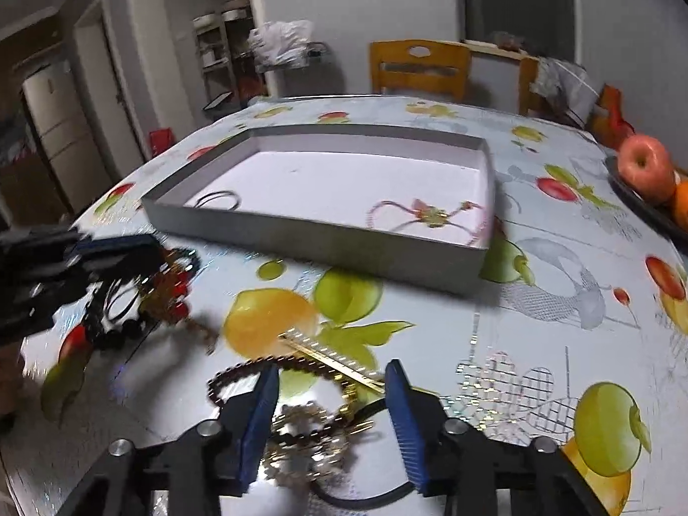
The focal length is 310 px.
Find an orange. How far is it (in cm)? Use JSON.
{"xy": [264, 313], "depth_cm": 18.0}
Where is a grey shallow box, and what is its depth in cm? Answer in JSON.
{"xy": [422, 261], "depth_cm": 16.3}
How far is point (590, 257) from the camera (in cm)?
18.1
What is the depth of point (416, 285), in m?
0.18
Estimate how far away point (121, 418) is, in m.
0.14
